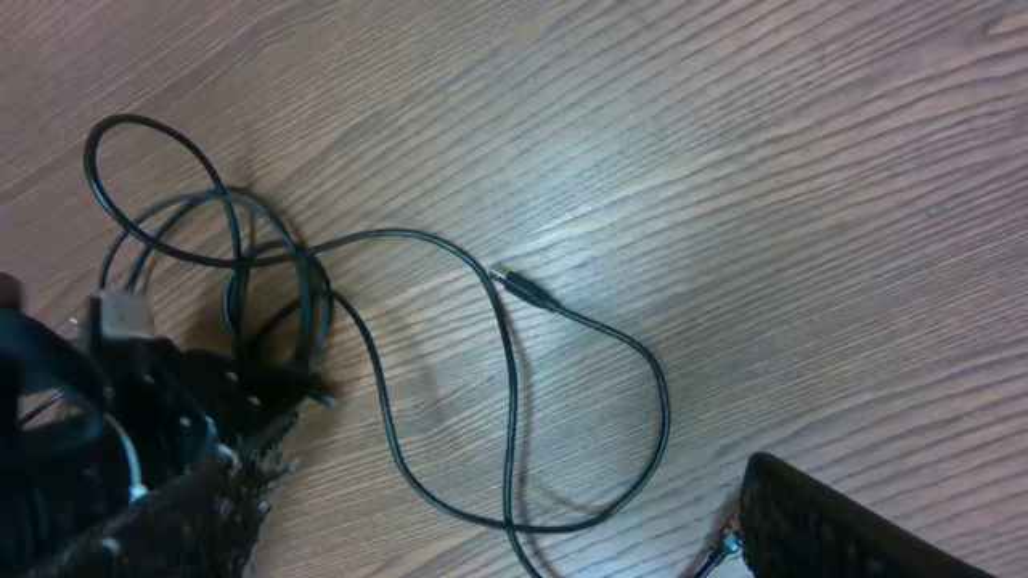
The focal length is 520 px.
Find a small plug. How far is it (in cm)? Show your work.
Pixel: (516, 283)
Endpoints: (490, 270), (558, 308)
Size in the image = sqrt((558 - 490)**2 + (308 - 270)**2) = 78 px
Real size ~ 5.0 cm
Depth = focal length * real size / size in the image = 520 * 5.0 / 78 = 33.3 cm
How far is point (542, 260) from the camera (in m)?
0.332
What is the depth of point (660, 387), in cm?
31.8
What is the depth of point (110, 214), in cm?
38.3
